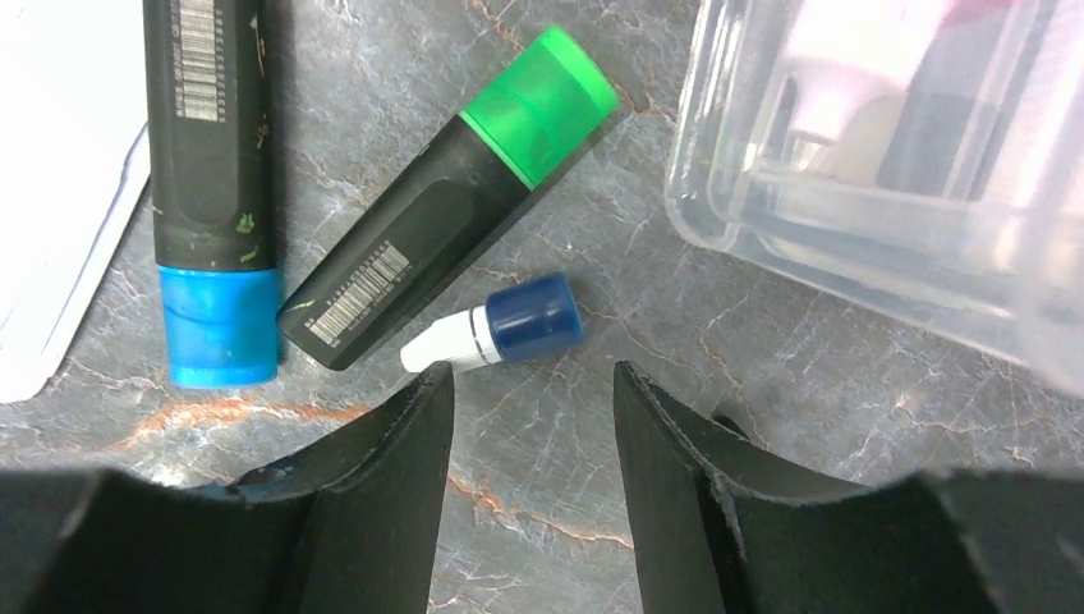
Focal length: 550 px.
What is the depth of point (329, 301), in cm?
14.4
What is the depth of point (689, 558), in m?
0.075
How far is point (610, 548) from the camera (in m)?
0.194
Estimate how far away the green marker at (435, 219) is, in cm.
14.2
